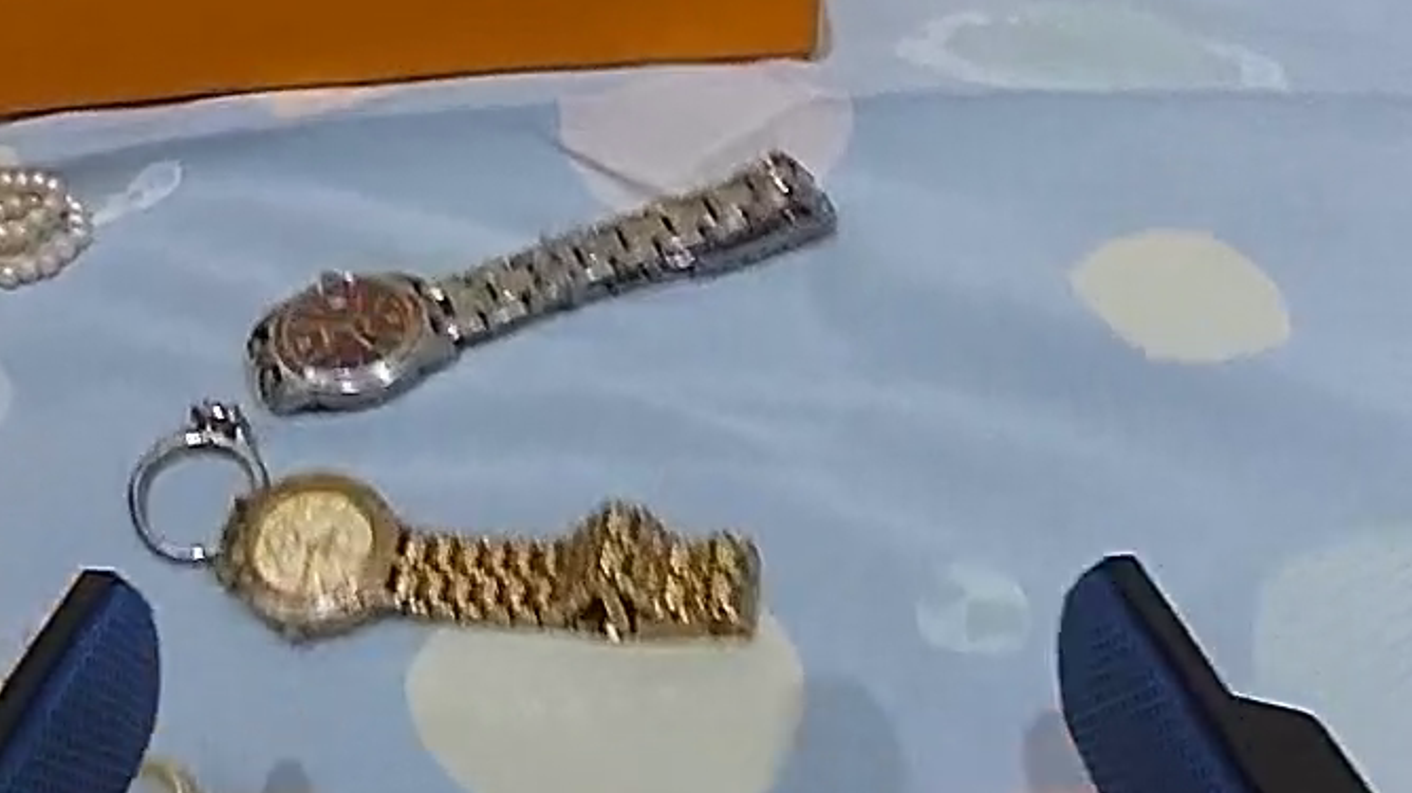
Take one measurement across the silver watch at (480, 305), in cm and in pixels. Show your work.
Physical span ≈ 9.5 cm
Endpoints: (247, 369), (834, 208)
Span in the image = √((834 − 247)² + (369 − 208)²) = 609 px
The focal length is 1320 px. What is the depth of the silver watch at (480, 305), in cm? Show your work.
Distance from the camera = focal length × physical span ÷ span in the image = 1320 × 9.5 ÷ 609 = 20.6 cm
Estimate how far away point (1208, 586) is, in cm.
15.3
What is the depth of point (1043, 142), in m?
0.219
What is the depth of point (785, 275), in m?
0.201
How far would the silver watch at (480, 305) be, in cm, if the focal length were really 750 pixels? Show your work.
Distance from the camera = focal length × physical span ÷ span in the image = 750 × 9.5 ÷ 609 = 11.7 cm
